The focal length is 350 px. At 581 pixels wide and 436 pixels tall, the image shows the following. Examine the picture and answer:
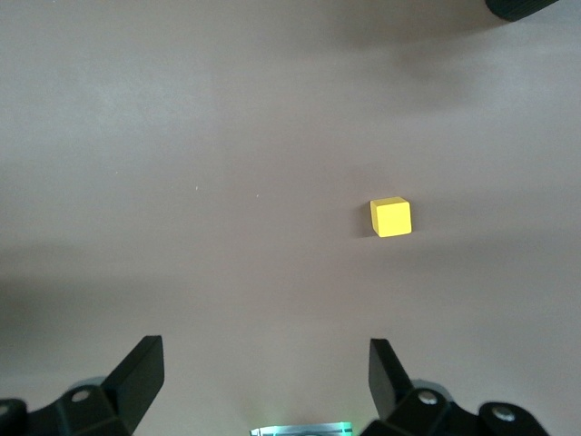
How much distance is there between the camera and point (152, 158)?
0.559 m

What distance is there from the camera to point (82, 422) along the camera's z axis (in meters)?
0.100

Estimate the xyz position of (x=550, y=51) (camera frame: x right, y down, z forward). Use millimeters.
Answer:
(382, -249, 516)

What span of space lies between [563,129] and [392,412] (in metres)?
0.618

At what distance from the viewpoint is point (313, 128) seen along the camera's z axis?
54.5 centimetres

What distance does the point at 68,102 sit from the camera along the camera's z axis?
540mm

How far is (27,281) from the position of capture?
61.0cm

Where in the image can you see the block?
[390, 217]

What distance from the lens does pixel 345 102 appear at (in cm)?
53.6

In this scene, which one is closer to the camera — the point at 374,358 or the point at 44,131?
the point at 374,358

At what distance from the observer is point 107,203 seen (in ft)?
1.891

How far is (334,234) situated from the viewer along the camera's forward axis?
58.4cm

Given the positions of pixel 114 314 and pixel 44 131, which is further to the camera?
pixel 114 314

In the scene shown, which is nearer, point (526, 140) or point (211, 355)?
point (526, 140)

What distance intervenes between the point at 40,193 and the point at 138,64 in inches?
10.58

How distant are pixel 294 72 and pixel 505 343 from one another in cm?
59.3

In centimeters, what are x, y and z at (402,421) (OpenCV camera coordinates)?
(3.0, 5.6, 9.6)

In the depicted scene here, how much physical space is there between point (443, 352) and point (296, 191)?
39.7 centimetres
